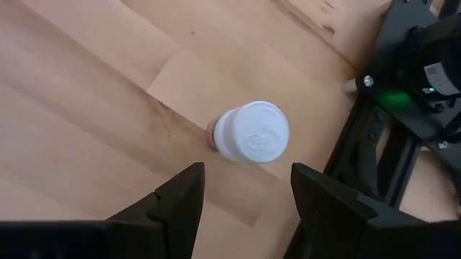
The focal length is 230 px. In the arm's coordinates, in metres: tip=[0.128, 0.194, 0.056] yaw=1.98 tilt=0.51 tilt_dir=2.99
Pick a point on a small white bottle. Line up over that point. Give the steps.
Small white bottle: at (248, 133)
Going straight down, the gripper lands at: (215, 160)
Offset right in the picture ≈ -0.001 m
Offset up in the picture ≈ 0.018 m
Picture right, in the arm's axes = (cos(yaw), sin(yaw)) = (cos(1.98), sin(1.98)) = (-0.398, 0.917)
Picture up, in the arm's axes = (-sin(yaw), cos(yaw)) = (-0.917, -0.398)
Move = offset right × picture right + offset up × picture up = -0.001 × (-0.398, 0.917) + 0.018 × (-0.917, -0.398) = (-0.016, -0.008) m
Goal = tip + move = (0.128, 0.194) + (-0.016, -0.008) = (0.112, 0.186) m
Distance to move = √((-0.016)² + (-0.008)²) = 0.018 m
Lined up already (within 0.02 m)? 0.018 < 0.02, so yes
